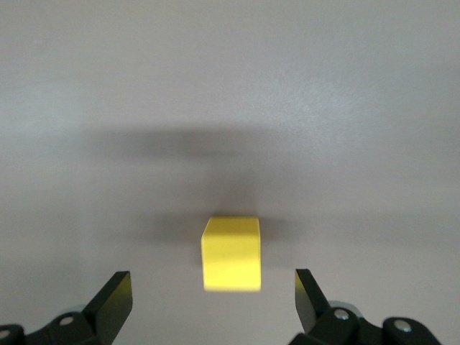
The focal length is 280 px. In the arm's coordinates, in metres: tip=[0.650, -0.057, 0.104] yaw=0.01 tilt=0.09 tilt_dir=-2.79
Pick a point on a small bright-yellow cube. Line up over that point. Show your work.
Small bright-yellow cube: pixel (231, 253)
Going straight down, the gripper lands at: (225, 230)
Offset right in the image ≈ 0.006 m
Offset up in the image ≈ -0.016 m
Image right, in the arm's axes = (cos(yaw), sin(yaw)) = (cos(0.01), sin(0.01)) = (1.000, 0.010)
Image up, in the arm's axes = (-sin(yaw), cos(yaw)) = (-0.010, 1.000)
Move = offset right × image right + offset up × image up = 0.006 × (1.000, 0.010) + (-0.016) × (-0.010, 1.000) = (0.006, -0.016) m
New position = tip + move = (0.650, -0.057) + (0.006, -0.016) = (0.656, -0.073) m
Length of the move = √(0.006² + (-0.016)²) = 0.017 m
Lined up before the move (within 0.02 m)? 0.017 < 0.02, so yes
